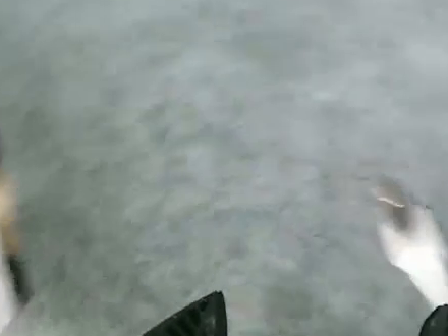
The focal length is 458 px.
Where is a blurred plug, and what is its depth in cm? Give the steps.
Location: (417, 249)
Endpoints: (389, 263), (444, 237)
Size in pixels = sqrt((444 - 389)**2 + (263 - 237)**2) = 61 px
Real size ~ 1.9 cm
Distance from the camera = focal length * real size / size in pixels = 458 * 1.9 / 61 = 14.3 cm
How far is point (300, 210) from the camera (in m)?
0.15
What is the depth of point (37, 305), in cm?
17.6
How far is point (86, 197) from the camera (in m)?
0.15
